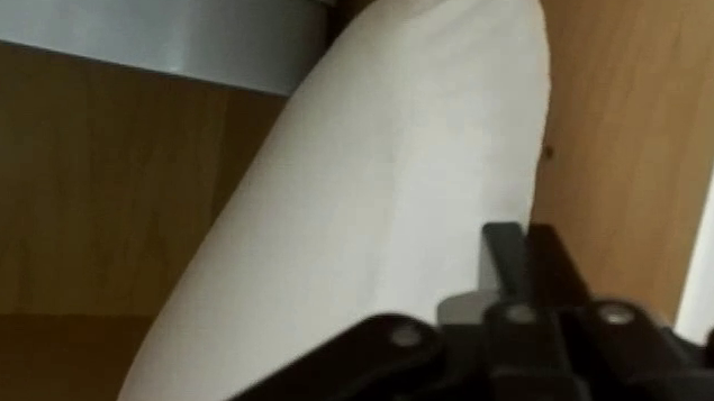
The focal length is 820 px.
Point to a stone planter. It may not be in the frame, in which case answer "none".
none
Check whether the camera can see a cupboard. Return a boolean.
True
